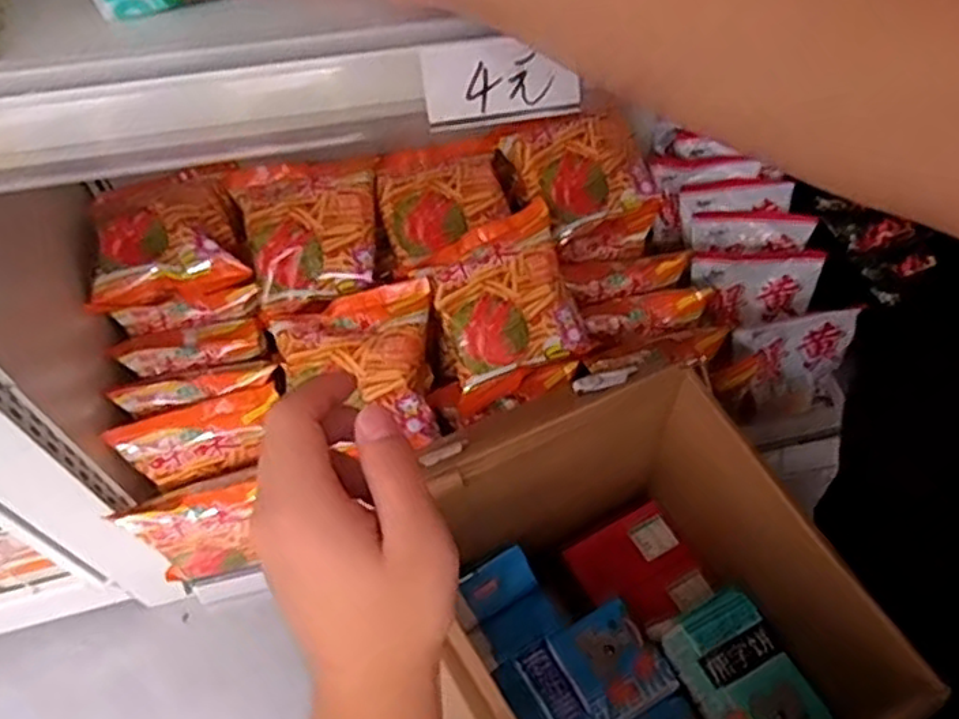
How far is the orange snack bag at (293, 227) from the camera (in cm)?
73.0
